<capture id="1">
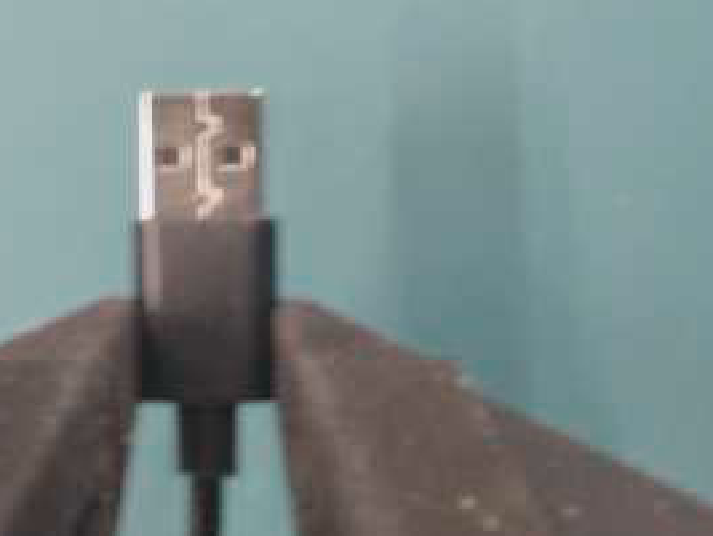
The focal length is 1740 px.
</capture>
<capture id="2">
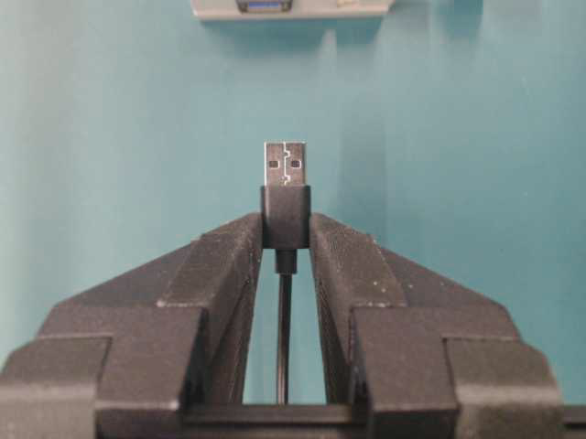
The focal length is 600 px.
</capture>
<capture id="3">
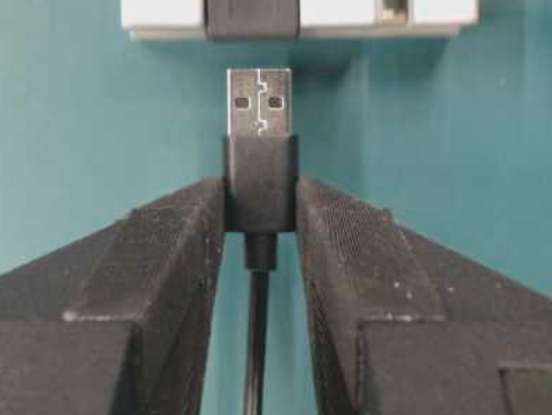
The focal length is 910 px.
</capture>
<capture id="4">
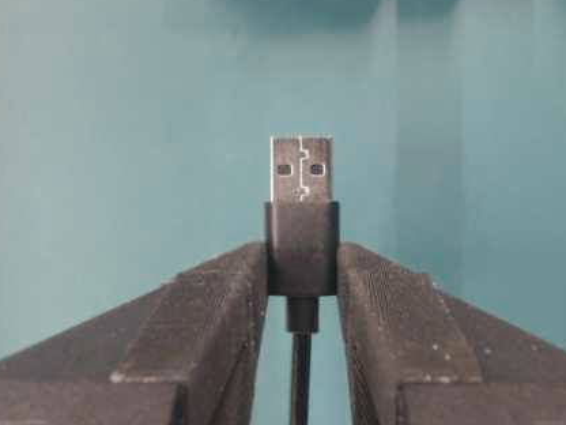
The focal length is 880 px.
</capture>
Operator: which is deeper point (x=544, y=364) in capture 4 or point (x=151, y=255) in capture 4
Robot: point (x=151, y=255) in capture 4
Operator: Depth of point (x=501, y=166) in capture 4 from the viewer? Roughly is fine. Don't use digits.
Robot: two hundred eleven millimetres
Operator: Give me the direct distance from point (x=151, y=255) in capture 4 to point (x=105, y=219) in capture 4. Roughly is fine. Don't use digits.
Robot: fourteen millimetres
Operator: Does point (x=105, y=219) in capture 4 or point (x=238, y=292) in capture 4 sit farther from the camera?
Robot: point (x=105, y=219) in capture 4
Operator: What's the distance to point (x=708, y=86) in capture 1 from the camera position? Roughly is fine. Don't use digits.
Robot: two hundred seventeen millimetres
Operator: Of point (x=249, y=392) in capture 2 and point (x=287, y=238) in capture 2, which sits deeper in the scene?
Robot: point (x=249, y=392) in capture 2
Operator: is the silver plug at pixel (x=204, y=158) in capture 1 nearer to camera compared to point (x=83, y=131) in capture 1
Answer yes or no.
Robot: yes
